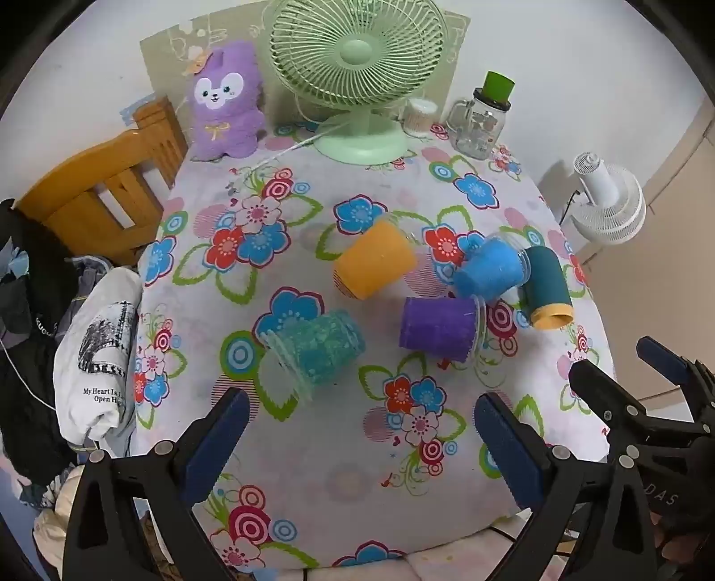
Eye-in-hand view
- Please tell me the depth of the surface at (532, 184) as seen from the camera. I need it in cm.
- 45.8 centimeters
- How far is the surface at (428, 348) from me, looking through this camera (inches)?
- 10.5 inches
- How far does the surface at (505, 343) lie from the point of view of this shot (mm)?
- 317 millimeters
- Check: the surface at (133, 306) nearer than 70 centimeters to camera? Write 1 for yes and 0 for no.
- 1
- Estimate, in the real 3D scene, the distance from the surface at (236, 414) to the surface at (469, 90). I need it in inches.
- 27.2 inches
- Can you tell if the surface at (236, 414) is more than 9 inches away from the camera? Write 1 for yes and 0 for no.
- 0
